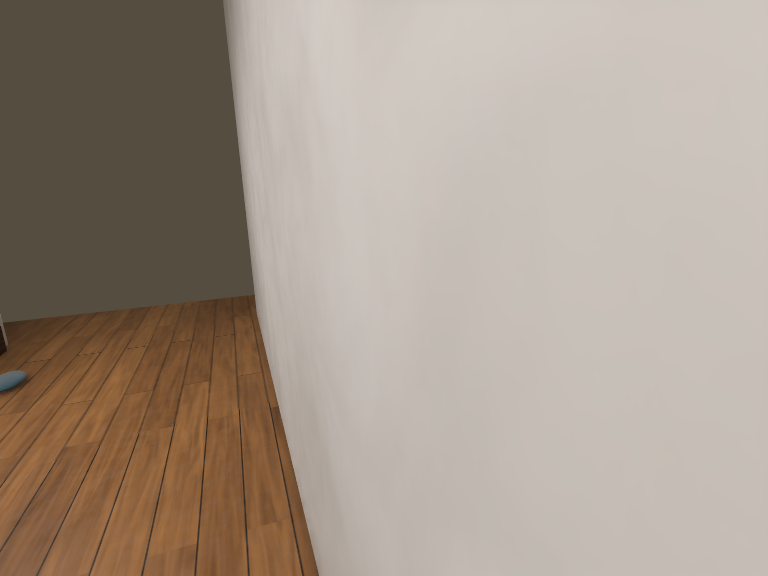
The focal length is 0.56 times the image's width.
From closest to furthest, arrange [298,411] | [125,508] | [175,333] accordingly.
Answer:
[298,411], [125,508], [175,333]

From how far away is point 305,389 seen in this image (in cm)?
101.8

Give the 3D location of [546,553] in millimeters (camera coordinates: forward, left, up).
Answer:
(203, -75, -123)

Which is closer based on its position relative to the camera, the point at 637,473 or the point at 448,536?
the point at 637,473

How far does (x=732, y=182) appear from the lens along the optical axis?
111 mm

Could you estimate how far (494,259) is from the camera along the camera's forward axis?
8.55 inches

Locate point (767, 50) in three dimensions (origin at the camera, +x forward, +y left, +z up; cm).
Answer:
(10.1, -8.8, 5.5)

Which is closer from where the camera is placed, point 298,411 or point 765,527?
point 765,527

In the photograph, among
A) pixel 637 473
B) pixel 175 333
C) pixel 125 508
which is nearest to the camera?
pixel 637 473

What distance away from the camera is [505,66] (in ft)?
0.63

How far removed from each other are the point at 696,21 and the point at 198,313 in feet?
13.02

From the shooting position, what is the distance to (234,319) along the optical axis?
3511 mm

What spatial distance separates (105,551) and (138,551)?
0.10m

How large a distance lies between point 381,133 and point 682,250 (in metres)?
0.27

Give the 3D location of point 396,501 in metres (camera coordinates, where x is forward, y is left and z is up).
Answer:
(0.423, -0.012, -0.205)

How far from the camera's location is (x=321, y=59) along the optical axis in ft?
1.68

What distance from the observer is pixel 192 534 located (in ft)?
4.44

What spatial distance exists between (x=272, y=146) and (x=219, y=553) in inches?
45.63

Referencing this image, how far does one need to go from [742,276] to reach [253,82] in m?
1.57

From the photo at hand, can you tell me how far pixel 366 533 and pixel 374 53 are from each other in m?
0.55

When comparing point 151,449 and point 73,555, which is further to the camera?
point 151,449

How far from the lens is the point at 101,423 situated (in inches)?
79.43

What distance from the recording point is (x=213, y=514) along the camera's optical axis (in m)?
1.43
